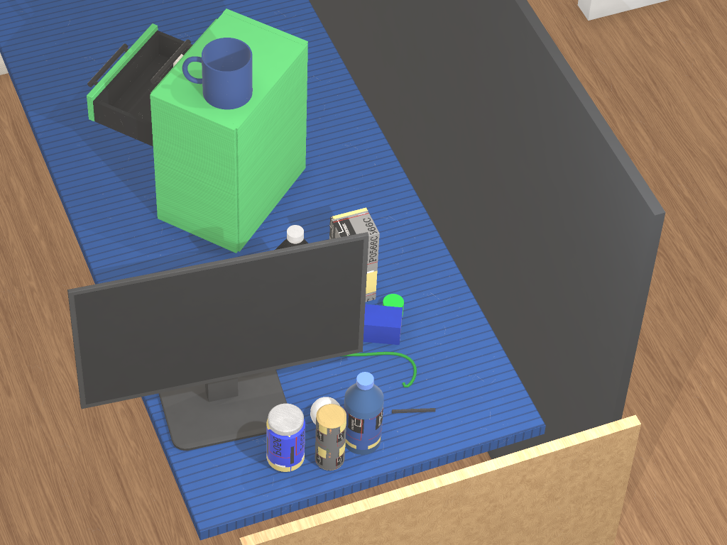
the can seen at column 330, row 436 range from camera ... 3.65m
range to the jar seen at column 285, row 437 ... 3.65m
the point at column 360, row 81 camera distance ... 4.81m
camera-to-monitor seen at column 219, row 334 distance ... 3.66m
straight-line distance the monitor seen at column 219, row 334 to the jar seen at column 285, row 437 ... 0.21m
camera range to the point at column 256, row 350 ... 3.72m
